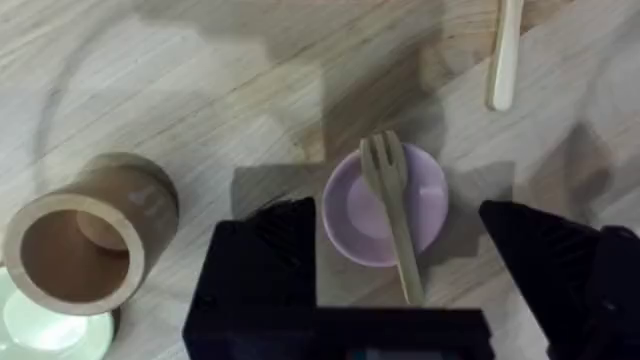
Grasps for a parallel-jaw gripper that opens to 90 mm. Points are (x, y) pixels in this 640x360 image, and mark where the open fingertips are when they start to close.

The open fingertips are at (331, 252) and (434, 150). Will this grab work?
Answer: Yes

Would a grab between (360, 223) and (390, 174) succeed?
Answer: No

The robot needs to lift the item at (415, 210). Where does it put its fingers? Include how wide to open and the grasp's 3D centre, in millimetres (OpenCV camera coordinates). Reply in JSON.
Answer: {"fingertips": [[340, 259], [436, 152]], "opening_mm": 90, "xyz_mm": [44, 15, 228]}

